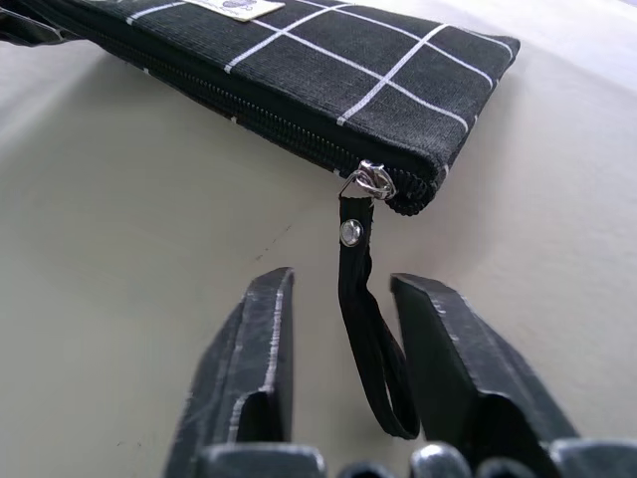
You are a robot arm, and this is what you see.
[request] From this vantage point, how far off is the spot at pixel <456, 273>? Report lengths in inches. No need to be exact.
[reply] It's about 5 in away.
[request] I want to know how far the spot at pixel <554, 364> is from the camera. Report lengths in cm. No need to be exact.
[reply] Its depth is about 11 cm.
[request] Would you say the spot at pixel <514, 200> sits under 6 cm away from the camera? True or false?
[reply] false
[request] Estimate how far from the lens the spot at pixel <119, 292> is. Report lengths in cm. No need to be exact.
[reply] Somewhere near 13 cm.
